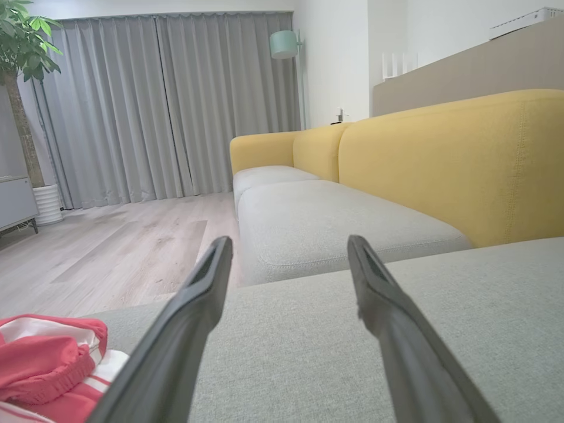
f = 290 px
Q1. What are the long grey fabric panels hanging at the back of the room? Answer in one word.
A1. Curtains

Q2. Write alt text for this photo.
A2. A gripper's view of a living room with a yellow and grey sofa, closed curtains and a pale wood floor.

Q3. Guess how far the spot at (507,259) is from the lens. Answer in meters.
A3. 0.5

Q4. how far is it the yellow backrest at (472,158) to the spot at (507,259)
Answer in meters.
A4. 0.4

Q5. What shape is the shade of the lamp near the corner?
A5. The lamp's shade is roughly cylindrical, like a drum.

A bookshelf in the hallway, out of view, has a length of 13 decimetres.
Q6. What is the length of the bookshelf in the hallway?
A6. The bookshelf in the hallway is 13 decimetres long.

